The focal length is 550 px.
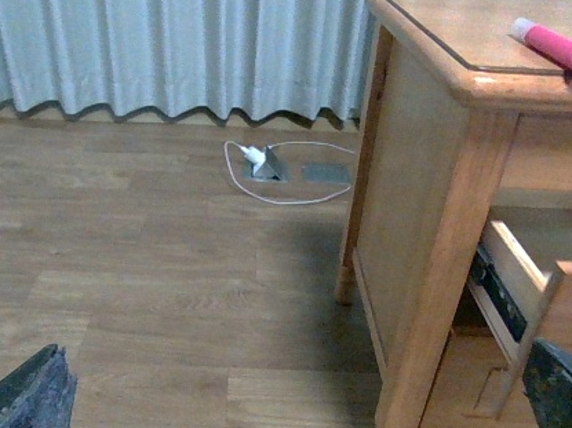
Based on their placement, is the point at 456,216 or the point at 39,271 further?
the point at 39,271

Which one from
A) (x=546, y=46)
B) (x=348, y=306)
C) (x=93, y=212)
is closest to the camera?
(x=546, y=46)

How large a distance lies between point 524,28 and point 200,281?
714 mm

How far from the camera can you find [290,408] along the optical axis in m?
0.783

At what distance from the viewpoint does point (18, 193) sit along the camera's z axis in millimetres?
1291

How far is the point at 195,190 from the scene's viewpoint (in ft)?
4.475

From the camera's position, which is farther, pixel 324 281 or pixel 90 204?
pixel 90 204

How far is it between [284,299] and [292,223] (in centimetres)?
28.5

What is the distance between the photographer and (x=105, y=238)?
3.743 feet

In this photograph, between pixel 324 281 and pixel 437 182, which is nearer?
pixel 437 182

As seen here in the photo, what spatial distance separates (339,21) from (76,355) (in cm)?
129.5

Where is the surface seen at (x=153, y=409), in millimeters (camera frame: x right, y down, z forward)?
(-190, 281, 758)

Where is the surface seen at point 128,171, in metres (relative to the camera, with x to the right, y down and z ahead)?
(-0.417, -0.113, 1.441)

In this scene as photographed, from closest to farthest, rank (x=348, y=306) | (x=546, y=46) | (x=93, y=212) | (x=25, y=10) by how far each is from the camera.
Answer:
(x=546, y=46)
(x=348, y=306)
(x=93, y=212)
(x=25, y=10)

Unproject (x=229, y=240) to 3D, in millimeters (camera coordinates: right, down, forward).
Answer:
(-122, 57, 1173)

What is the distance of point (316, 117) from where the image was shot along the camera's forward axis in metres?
1.830

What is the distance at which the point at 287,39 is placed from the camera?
170.9 centimetres

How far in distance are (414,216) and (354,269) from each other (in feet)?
1.209

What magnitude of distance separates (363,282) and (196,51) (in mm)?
1121

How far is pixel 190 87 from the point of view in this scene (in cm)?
175.2

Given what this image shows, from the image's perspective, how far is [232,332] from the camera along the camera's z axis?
0.917 m

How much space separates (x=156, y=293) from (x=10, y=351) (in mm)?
270

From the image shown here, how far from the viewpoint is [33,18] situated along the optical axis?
5.217 ft
